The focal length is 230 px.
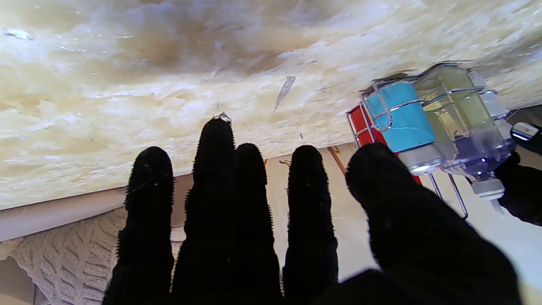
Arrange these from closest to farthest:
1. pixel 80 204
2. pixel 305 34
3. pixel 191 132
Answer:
1. pixel 305 34
2. pixel 191 132
3. pixel 80 204

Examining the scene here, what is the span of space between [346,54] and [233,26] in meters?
0.094

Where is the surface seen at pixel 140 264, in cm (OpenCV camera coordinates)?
(-4.4, 4.2, 8.5)

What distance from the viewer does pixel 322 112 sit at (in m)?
0.287

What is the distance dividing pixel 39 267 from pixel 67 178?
0.478ft

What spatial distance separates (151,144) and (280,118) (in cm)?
14.7

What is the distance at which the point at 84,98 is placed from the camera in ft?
0.494

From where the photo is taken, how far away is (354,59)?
0.182 metres

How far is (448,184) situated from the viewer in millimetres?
520

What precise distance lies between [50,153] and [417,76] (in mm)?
371

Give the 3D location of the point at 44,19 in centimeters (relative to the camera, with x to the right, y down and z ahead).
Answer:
(-8.9, -5.4, 9.3)

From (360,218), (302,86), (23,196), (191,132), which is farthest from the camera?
(360,218)

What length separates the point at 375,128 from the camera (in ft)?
0.766

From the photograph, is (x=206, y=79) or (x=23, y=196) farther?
(x=23, y=196)

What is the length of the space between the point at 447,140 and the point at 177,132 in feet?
0.891

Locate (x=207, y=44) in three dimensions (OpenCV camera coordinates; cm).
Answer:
(-3.0, -6.0, 13.0)

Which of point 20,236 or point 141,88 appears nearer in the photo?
point 141,88

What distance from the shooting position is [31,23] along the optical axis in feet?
0.306

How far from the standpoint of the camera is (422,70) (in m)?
0.234

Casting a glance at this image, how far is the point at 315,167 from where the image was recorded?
0.386 ft

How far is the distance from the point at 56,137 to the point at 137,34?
142 mm

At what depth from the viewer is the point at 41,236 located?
335 millimetres

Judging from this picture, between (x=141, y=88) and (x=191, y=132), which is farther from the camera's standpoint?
(x=191, y=132)
